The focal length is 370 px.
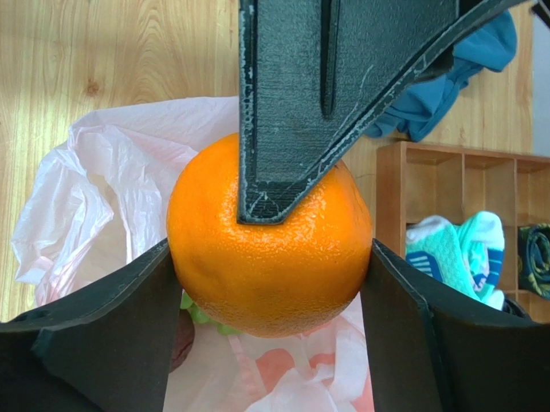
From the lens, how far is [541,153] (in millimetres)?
528

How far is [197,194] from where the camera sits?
11.6cm

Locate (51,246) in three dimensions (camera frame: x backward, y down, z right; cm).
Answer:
(-21.1, 2.4, -13.0)

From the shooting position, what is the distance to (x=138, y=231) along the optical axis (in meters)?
0.207

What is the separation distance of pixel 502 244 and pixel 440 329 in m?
0.387

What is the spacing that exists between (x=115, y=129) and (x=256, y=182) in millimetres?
137

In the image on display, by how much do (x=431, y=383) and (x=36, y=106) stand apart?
391mm

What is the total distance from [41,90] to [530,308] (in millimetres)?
638

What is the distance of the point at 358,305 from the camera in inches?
8.95

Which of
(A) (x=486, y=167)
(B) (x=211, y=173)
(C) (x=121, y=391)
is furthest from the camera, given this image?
(A) (x=486, y=167)

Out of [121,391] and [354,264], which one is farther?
[354,264]

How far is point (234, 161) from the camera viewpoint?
0.116 metres

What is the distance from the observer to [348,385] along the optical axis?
21.6 centimetres

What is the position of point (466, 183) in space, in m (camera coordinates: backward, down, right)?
(-0.495, -0.030, 0.256)

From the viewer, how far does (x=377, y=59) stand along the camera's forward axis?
0.322 feet

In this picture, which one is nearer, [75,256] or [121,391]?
[121,391]

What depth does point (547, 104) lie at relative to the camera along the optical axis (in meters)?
0.526

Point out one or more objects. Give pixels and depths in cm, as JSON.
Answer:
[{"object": "bag", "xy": [96, 197], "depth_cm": 19.9}, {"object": "wooden compartment tray", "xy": [459, 184], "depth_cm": 44.3}, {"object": "orange", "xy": [268, 245], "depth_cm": 10.9}]
